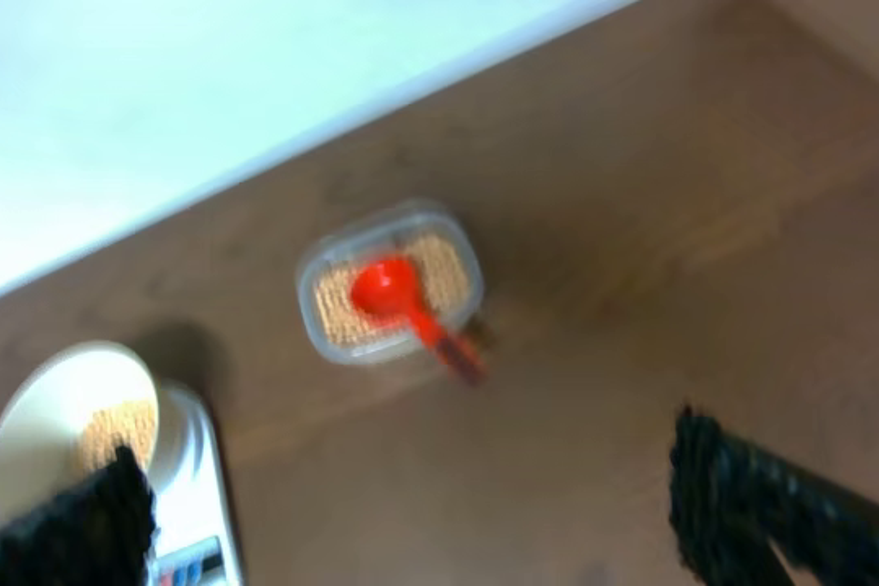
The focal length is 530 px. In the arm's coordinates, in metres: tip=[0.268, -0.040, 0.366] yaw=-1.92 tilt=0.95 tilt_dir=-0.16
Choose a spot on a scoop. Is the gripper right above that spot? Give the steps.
Scoop: at (386, 295)
Where the gripper would land: (509, 558)
Offset right in the image ≈ -0.087 m
Offset up in the image ≈ 0.213 m
Image right, in the arm's axes = (cos(yaw), sin(yaw)) = (cos(-1.92), sin(-1.92)) = (-0.342, -0.940)
Image up, in the arm's axes = (-sin(yaw), cos(yaw)) = (0.940, -0.342)
Move = offset right · image right + offset up · image up = -0.087 · (-0.342, -0.940) + 0.213 · (0.940, -0.342) = (0.230, 0.009) m
Target = tip + move = (0.268, -0.040) + (0.230, 0.009) = (0.498, -0.031) m
Distance to move = √(0.230² + 0.009²) = 0.230 m
Lined up (within 0.02 m)? 0.230 ≥ 0.02, so no
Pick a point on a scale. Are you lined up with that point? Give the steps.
Scale: at (194, 560)
Where the gripper would land: (509, 558)
Offset right in the image ≈ -0.266 m
Offset up in the image ≈ -0.004 m
Image right, in the arm's axes = (cos(yaw), sin(yaw)) = (cos(-1.92), sin(-1.92)) = (-0.342, -0.940)
Image up, in the arm's axes = (-sin(yaw), cos(yaw)) = (0.940, -0.342)
Move = offset right · image right + offset up · image up = -0.266 · (-0.342, -0.940) + (-0.004) · (0.940, -0.342) = (0.087, 0.251) m
Target = tip + move = (0.268, -0.040) + (0.087, 0.251) = (0.355, 0.211) m
Distance to move = √(0.087² + 0.251²) = 0.266 m
Lined up (within 0.02 m)? 0.266 ≥ 0.02, so no
